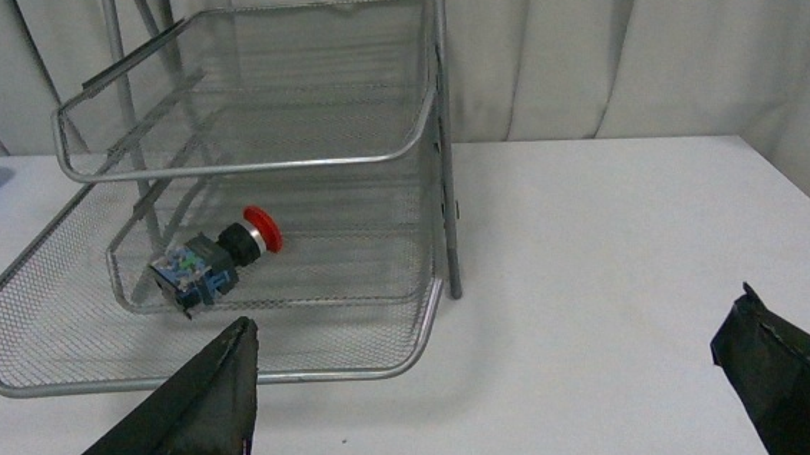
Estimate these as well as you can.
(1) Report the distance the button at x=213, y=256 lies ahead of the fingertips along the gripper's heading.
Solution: Approximately 21.9 centimetres.
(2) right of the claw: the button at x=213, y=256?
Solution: Nope
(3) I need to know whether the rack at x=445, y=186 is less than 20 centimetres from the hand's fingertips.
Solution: Nope
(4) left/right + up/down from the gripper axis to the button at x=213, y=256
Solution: Left 14.2 centimetres, down 15.0 centimetres.
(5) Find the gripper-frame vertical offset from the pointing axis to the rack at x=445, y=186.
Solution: Down 14.9 centimetres.
